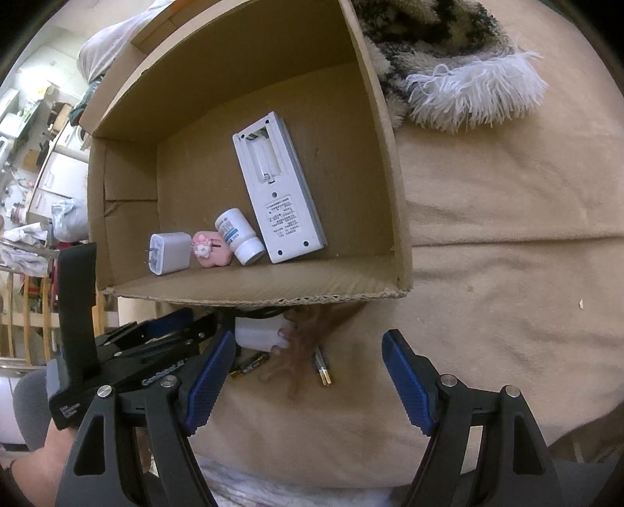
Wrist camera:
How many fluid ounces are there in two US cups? Two US cups hold 16 US fluid ounces.
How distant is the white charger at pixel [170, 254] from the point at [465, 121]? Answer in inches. roughly 11.8 inches
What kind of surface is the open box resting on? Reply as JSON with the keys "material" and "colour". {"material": "fabric", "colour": "beige"}
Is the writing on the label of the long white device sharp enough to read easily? No, too small and blurry
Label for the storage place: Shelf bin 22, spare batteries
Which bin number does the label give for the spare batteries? Bin 22
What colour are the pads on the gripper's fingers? The pads on the gripper's fingers are blue.
